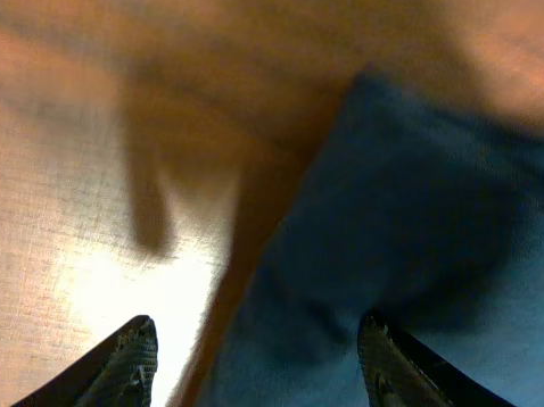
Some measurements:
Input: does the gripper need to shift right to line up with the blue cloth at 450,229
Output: yes
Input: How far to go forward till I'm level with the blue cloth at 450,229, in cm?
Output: approx. 3.1 centimetres
